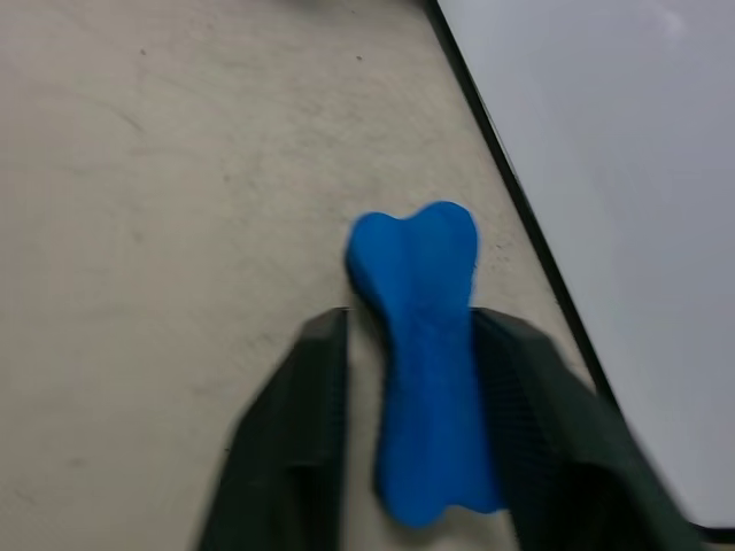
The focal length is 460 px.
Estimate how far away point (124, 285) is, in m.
0.10
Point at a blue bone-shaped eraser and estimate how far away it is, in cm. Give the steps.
Position in the image: (422, 355)
Endpoints: (407, 219), (448, 505)
Apparent span = sqrt((448 - 407)^2 + (505 - 219)^2) = 289 px
Actual span: about 6.4 cm
Depth = focal length * actual span / apparent span = 460 * 6.4 / 289 = 10.2 cm
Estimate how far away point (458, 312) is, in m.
0.10
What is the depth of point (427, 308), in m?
0.10
